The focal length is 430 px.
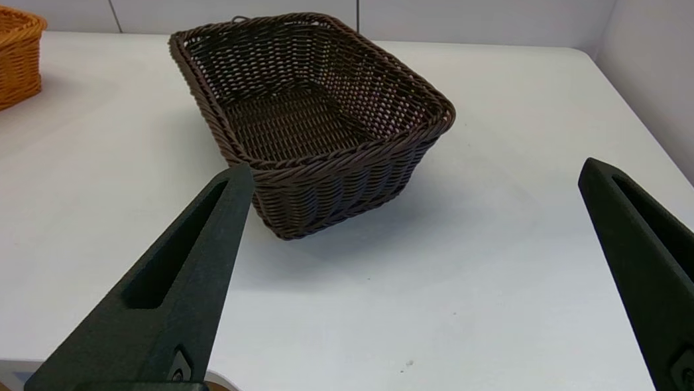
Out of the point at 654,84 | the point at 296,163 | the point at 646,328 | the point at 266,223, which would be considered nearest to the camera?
the point at 646,328

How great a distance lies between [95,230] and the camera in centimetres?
39.3

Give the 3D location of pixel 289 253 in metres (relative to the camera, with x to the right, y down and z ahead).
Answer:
(-0.047, 0.049, 0.362)

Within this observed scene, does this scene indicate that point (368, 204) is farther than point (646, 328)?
Yes

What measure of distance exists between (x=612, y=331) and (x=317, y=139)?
33.7cm

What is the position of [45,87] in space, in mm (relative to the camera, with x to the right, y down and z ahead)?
(-418, -150, 620)

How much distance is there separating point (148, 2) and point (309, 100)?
0.388 metres

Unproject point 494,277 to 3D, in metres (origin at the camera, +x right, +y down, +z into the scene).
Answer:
(0.117, 0.065, 0.333)

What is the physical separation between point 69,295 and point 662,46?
729mm

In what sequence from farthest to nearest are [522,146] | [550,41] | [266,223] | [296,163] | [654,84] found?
[550,41]
[654,84]
[522,146]
[266,223]
[296,163]

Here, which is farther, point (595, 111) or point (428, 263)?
point (595, 111)

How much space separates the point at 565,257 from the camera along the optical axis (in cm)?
34.6

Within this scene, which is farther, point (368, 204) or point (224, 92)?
point (224, 92)

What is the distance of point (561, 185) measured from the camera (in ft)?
1.378

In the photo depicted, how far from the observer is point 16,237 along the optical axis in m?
0.388

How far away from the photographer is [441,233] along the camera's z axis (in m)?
0.375

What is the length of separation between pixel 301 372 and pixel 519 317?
0.159m

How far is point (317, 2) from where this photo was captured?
0.706 metres

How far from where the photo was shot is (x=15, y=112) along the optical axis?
565 mm

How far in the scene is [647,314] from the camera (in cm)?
8.8

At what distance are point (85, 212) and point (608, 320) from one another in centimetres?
45.5

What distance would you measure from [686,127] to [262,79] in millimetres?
539

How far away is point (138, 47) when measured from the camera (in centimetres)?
72.5
